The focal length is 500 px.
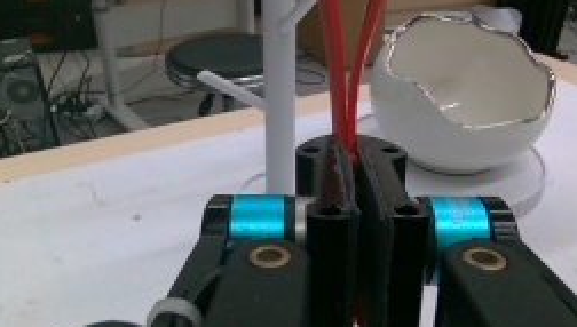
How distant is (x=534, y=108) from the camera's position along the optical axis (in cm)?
36.6

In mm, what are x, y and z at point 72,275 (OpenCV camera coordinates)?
(-131, 68, 304)

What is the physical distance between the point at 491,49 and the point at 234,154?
0.232 m

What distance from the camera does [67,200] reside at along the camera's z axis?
37.3 cm

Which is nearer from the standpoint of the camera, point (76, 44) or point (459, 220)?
point (459, 220)

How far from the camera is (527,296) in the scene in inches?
2.48

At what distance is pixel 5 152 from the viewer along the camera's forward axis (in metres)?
1.589

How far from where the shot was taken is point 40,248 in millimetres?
326

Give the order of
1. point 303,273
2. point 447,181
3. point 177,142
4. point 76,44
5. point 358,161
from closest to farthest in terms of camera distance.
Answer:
point 303,273, point 358,161, point 447,181, point 177,142, point 76,44

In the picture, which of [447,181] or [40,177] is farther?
[40,177]

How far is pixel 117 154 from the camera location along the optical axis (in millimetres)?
461

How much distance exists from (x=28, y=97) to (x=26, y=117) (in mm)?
70

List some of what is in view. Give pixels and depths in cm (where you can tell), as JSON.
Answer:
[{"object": "strap", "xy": [346, 8]}, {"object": "white rack", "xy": [278, 42], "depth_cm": 29.2}]

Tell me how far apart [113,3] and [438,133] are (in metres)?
1.634

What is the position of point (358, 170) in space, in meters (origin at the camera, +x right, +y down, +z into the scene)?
(0.015, 0.001, 0.105)

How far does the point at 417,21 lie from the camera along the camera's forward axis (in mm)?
386

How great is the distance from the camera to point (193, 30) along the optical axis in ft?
6.212

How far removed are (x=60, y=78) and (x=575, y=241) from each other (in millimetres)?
2147
